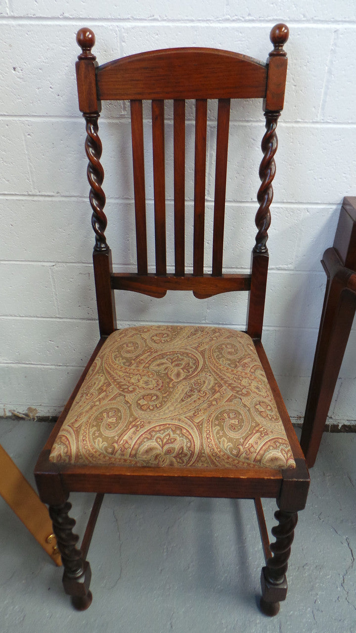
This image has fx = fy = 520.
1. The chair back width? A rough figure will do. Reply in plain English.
It measures about 48cm.
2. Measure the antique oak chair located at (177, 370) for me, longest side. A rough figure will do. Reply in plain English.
around 108cm
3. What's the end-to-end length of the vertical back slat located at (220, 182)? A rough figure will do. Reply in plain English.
That's around 36cm.
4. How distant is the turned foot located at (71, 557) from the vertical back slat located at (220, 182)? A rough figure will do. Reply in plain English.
81cm or so.
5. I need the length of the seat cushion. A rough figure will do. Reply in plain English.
37cm or so.
